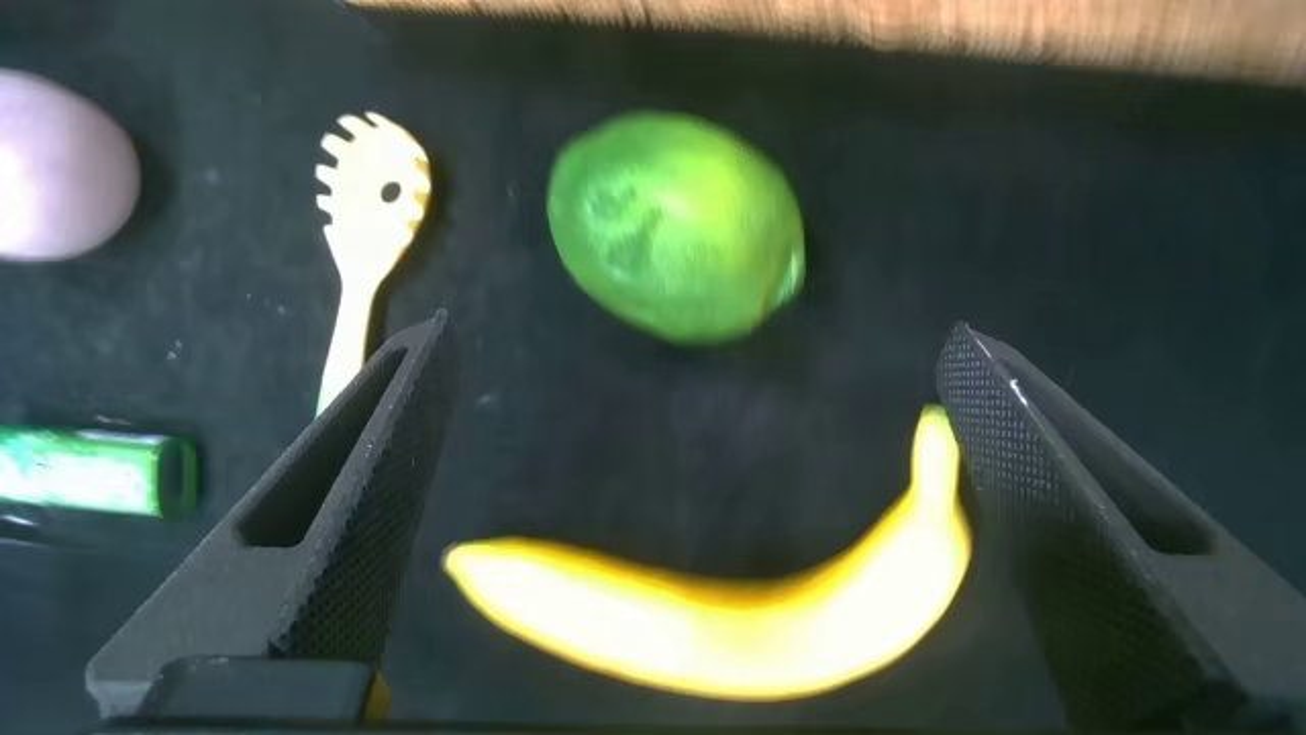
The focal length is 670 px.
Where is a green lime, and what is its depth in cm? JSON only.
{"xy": [674, 205], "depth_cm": 18.3}
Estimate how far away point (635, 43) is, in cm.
23.7
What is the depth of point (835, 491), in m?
0.241
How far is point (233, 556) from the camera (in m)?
0.075
